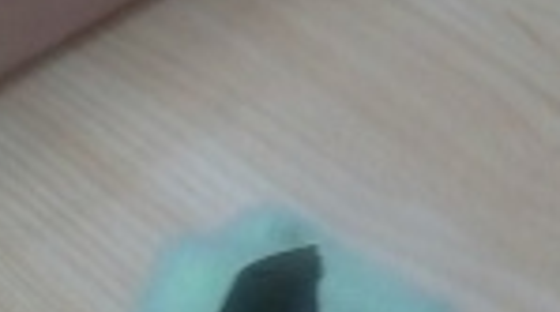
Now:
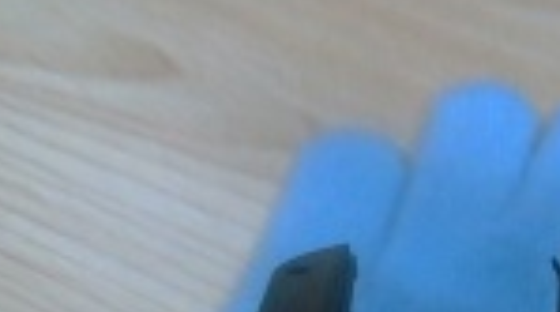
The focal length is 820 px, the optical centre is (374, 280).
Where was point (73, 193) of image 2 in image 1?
out of view
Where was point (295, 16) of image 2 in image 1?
out of view
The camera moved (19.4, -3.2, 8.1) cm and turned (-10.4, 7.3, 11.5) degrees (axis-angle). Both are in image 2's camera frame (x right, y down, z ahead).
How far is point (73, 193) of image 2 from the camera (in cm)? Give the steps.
In image 1: out of view, so can't triangulate
Depth by eye ≈ 14.7 cm
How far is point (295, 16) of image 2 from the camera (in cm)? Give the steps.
In image 1: out of view, so can't triangulate
Depth by eye ≈ 16.6 cm
